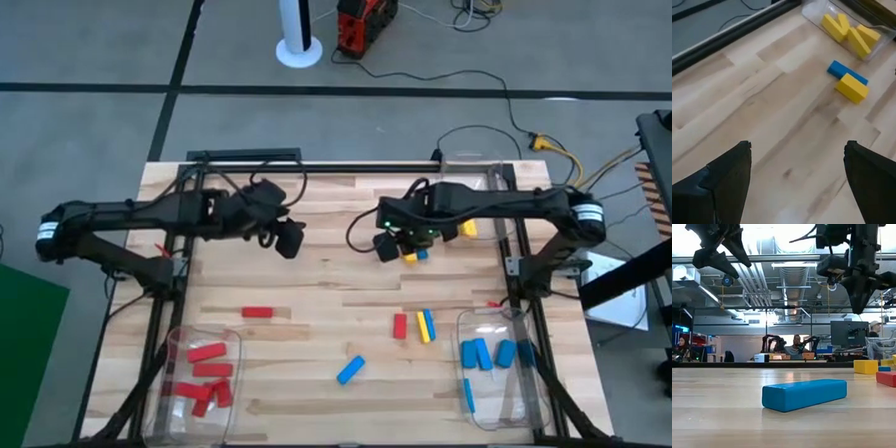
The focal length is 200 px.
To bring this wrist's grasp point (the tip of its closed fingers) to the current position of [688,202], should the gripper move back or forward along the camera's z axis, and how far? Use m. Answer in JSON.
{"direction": "back", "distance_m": 0.064}

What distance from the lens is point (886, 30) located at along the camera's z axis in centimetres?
56.1

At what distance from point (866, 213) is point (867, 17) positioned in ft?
2.029

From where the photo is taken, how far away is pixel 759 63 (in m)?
0.431

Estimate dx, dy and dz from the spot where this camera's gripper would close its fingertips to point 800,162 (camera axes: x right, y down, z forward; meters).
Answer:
(0.021, 0.067, 0.242)

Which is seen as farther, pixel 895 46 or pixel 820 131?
pixel 895 46

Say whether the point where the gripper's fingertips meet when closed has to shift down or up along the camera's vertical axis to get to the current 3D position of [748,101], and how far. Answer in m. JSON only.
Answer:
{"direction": "up", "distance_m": 0.041}

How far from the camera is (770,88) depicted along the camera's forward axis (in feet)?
1.338

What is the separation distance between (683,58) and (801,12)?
0.327 metres

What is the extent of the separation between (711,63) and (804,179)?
0.287m

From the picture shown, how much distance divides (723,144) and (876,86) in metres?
0.359

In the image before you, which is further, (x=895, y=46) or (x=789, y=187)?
(x=895, y=46)

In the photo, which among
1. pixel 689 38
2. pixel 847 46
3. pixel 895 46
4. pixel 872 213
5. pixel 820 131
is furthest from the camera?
pixel 689 38

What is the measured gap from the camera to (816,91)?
42.9cm

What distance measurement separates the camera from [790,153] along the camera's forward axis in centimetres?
35.5

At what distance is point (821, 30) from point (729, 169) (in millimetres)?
519

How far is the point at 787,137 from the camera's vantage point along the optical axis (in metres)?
0.367

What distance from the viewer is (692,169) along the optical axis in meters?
0.311

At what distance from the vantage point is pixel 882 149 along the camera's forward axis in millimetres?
395

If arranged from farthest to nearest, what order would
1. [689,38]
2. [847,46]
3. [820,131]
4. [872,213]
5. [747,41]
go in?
[689,38]
[847,46]
[747,41]
[820,131]
[872,213]

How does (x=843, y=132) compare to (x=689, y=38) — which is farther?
(x=689, y=38)

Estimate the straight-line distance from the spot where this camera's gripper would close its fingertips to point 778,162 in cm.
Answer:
24.4

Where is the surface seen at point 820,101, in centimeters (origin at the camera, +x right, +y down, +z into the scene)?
(7.6, -2.1, 41.8)

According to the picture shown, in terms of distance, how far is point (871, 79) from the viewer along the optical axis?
0.476 metres

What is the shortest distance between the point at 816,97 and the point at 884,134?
0.158 metres

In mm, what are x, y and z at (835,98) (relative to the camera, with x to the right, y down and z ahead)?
(109, -30, 430)

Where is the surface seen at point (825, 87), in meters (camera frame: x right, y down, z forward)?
(0.089, -0.053, 0.438)
